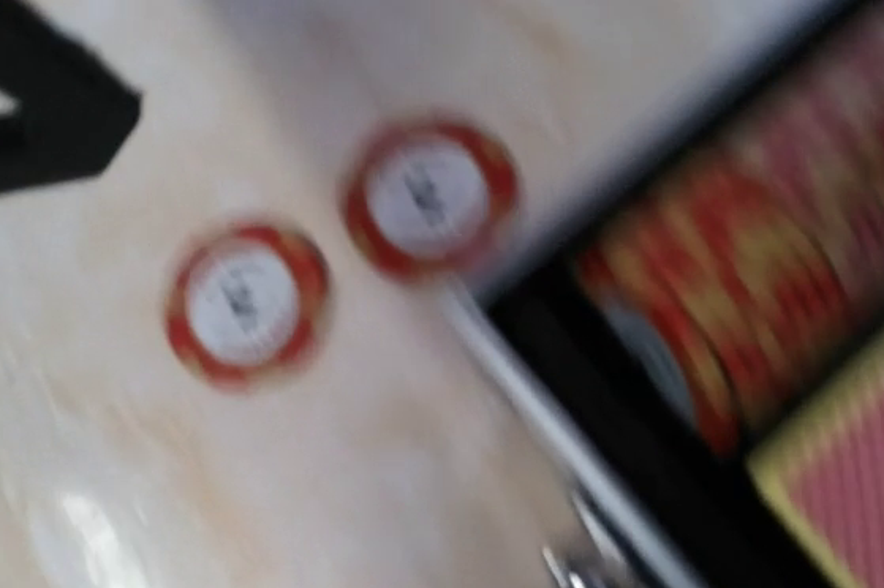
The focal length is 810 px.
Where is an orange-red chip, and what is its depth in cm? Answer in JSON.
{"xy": [252, 286], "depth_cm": 18.5}
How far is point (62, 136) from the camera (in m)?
0.102
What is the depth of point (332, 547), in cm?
16.6
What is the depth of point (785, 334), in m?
0.118
